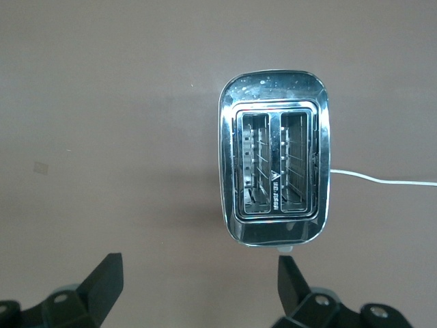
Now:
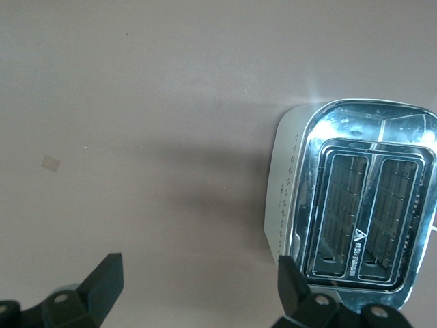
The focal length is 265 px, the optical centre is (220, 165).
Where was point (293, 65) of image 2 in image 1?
[227, 59]
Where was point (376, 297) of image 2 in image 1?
[298, 224]
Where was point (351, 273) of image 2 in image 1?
[275, 207]
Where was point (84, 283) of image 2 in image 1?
on the gripper
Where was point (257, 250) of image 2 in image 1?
[223, 218]
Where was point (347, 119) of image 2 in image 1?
[247, 87]
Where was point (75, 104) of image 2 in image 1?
[55, 115]
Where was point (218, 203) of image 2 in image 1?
[184, 182]
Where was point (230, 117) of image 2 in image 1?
[182, 108]
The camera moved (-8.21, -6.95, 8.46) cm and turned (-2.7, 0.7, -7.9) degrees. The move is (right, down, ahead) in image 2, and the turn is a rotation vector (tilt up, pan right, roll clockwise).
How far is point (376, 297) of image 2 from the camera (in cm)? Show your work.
Same point in image 1: (298, 224)
Lens distortion: small
Without the rotation = (298, 224) rotated by (2.7, -0.7, 7.9) degrees = (286, 221)
Disparity in x = 286 - 376 = -90 px
Pixels from centre = 286 - 220 = 66 px
Depth = (focal length * move right - pixels from centre * move ahead) / disparity = (265 * (-8.21) - 66 * 8.46) / (-90) = (-2175.65 - 558.36) / (-90) = -2734.01 / (-90) = 30.4 cm
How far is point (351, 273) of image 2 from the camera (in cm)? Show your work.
Same point in image 1: (275, 207)
Lens distortion: small
Without the rotation = (275, 207) rotated by (2.7, -0.7, 7.9) degrees = (266, 201)
Disparity in x = 266 - 351 = -85 px
Pixels from centre = 266 - 220 = 46 px
Depth = (focal length * move right - pixels from centre * move ahead) / disparity = (265 * (-8.21) - 46 * 8.46) / (-85) = (-2175.65 - 389.16) / (-85) = -2564.81 / (-85) = 30.2 cm
